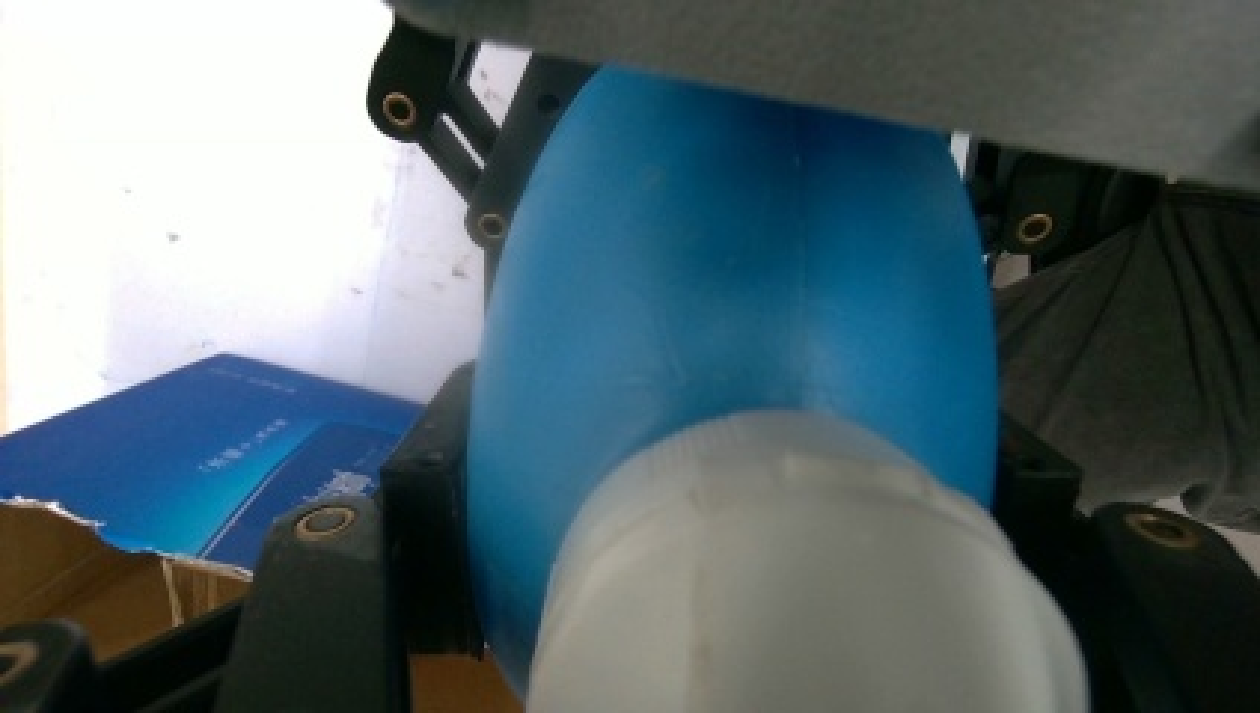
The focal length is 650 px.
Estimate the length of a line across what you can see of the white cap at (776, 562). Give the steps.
Actual span ≈ 4.4 cm
Edge pixels: (557, 562), (1020, 562)
Span in the image = 1020 − 557 = 463 px
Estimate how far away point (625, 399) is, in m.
0.075
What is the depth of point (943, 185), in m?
0.080
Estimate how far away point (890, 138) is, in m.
0.078
